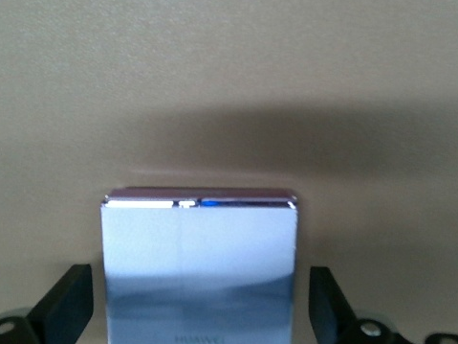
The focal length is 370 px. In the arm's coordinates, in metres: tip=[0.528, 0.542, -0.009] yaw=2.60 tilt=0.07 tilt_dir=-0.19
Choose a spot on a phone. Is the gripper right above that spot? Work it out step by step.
Phone: pixel (200, 259)
Going straight down, the gripper lands at: (204, 276)
Offset right in the image ≈ 0.002 m
Offset up in the image ≈ 0.020 m
Image right, in the arm's axes = (cos(yaw), sin(yaw)) = (cos(2.60), sin(2.60)) = (-0.857, 0.516)
Image up, in the arm's axes = (-sin(yaw), cos(yaw)) = (-0.516, -0.857)
Move = offset right × image right + offset up × image up = 0.002 × (-0.857, 0.516) + 0.020 × (-0.516, -0.857) = (-0.012, -0.016) m
New position = tip + move = (0.528, 0.542) + (-0.012, -0.016) = (0.516, 0.526) m
Length of the move = √((-0.012)² + (-0.016)²) = 0.02000 m
Lined up (within 0.02 m)? 0.02000 ≥ 0.02, so no
